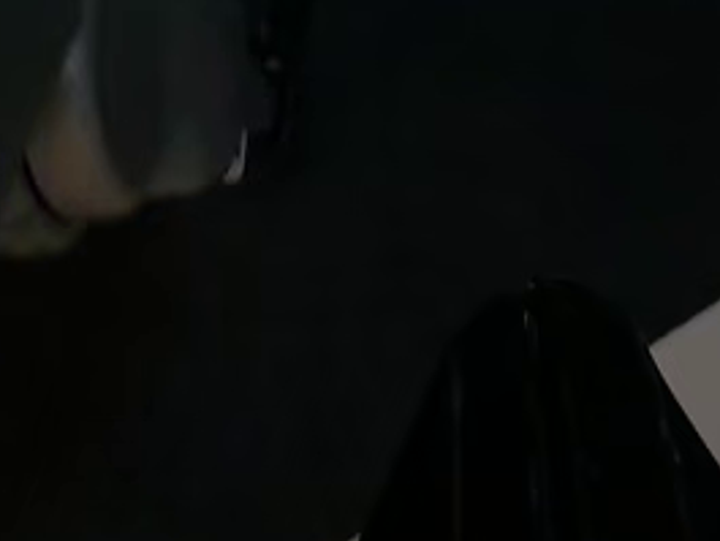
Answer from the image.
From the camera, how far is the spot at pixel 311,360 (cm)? That's 68.6 centimeters.
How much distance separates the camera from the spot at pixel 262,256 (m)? I'd say 0.664 meters.
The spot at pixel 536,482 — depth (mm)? Its depth is about 80 millimeters.
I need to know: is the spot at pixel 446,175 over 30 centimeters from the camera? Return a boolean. true
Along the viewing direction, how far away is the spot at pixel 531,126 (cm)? 63.1 centimeters from the camera.
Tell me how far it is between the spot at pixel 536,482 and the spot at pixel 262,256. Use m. Estimated: 0.589 meters.
